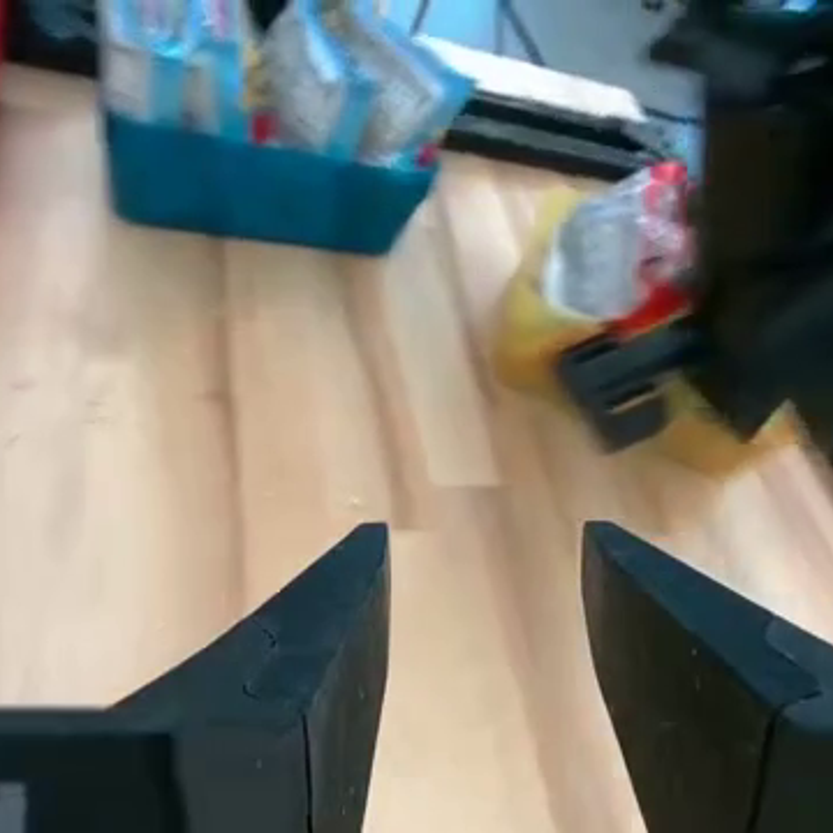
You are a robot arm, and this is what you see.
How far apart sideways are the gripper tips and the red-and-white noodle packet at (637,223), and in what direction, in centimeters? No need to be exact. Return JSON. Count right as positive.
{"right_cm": 10}
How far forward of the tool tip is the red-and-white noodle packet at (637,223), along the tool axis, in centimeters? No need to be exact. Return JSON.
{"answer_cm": 29}
